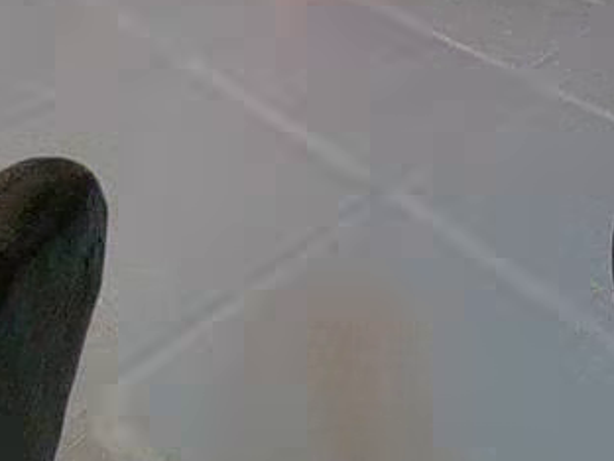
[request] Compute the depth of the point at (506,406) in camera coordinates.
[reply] 17.8 cm
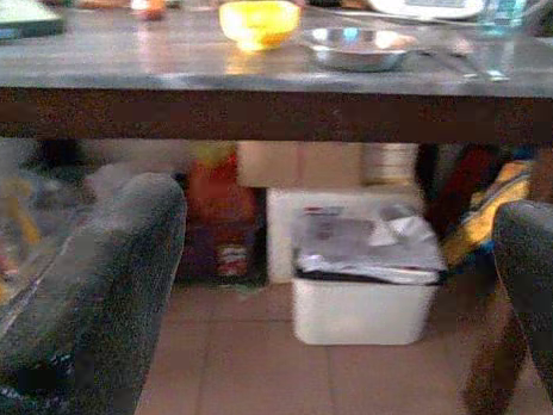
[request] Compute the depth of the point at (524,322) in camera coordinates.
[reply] 8.7 cm
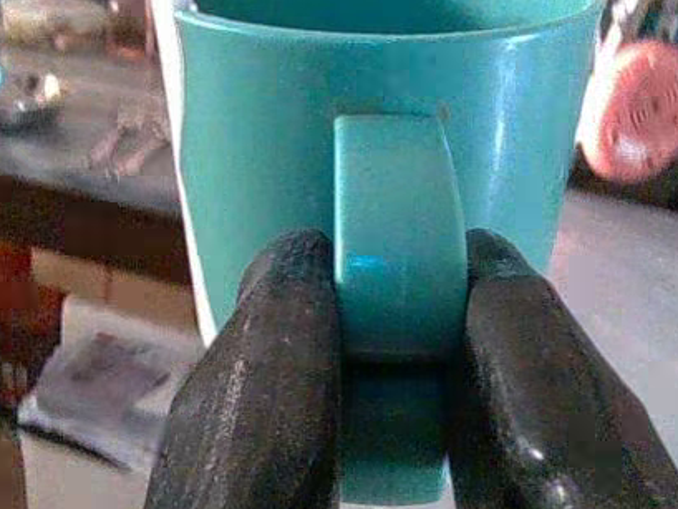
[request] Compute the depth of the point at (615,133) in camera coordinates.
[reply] 69.8 cm
